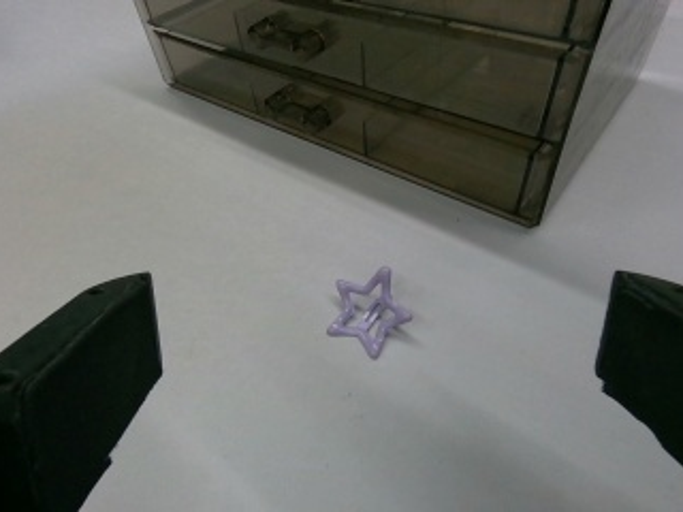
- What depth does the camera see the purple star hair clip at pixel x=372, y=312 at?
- 16.0 cm.
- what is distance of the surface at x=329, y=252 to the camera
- 18.1 cm.
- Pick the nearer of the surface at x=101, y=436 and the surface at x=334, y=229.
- The surface at x=101, y=436.
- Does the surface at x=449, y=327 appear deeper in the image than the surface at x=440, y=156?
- No.
